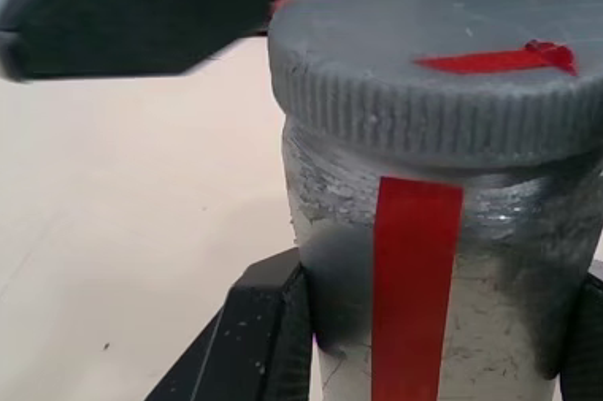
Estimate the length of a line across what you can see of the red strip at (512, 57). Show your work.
Real size ≈ 1.4 cm
Edges: (438, 57), (575, 58)
Size in pixels = √((575 − 438)² + (58 − 57)²) = 137 px
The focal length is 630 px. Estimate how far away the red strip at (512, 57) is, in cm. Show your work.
Distance from the camera = focal length × real size / size in pixels = 630 × 1.4 / 137 = 6.4 cm
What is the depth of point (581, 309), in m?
0.09
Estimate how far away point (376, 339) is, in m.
0.08
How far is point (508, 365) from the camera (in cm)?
8.2
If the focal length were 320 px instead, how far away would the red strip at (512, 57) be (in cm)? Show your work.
Distance from the camera = focal length × real size / size in pixels = 320 × 1.4 / 137 = 3.3 cm
